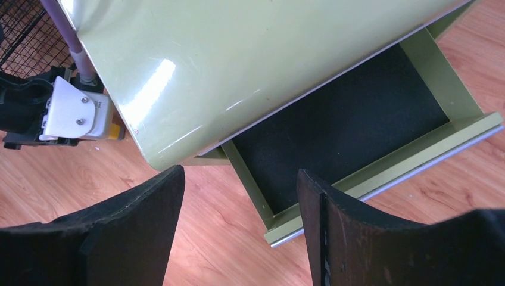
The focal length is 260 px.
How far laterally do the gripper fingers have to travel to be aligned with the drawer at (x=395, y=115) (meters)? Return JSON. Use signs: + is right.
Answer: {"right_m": 0.174}
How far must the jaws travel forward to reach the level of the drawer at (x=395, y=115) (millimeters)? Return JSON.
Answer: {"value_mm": 130}
